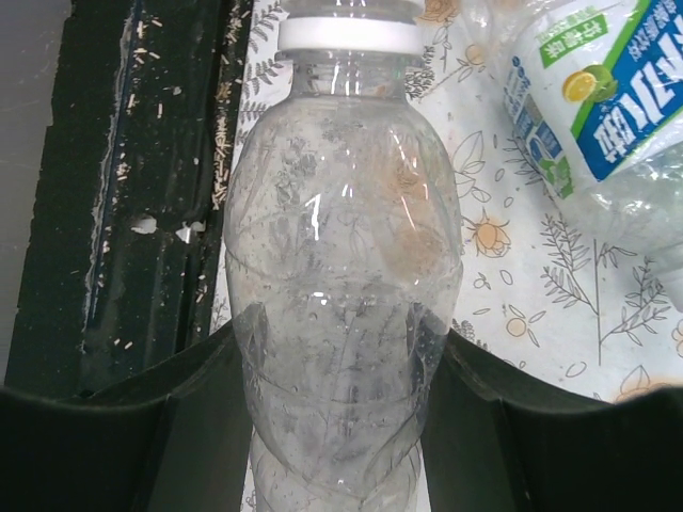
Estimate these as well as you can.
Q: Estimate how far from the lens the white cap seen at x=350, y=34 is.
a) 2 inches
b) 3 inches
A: b)
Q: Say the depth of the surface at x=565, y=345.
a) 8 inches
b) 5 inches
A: a)
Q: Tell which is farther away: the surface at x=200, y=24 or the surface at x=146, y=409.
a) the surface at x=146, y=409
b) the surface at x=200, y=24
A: b)
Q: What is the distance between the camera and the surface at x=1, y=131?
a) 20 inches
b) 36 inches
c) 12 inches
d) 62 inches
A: c)
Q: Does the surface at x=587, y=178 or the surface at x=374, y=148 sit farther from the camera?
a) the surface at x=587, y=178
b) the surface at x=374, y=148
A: a)
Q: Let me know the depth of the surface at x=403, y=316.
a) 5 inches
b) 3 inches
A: b)
